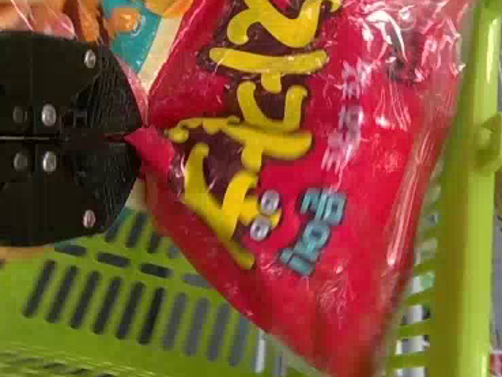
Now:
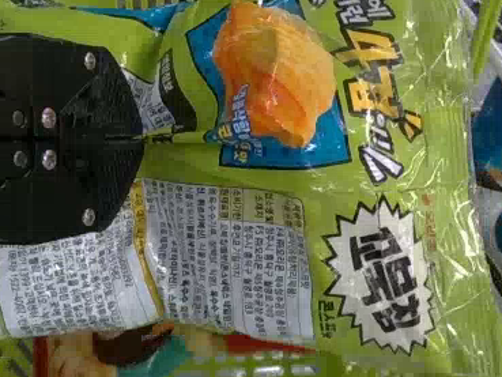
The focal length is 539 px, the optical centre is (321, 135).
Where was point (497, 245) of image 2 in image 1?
out of view
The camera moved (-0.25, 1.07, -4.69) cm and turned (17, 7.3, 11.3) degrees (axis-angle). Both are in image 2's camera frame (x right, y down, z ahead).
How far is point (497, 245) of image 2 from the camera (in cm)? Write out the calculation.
Same point in image 1: out of view, so can't triangulate
Estimated depth ≈ 47.9 cm
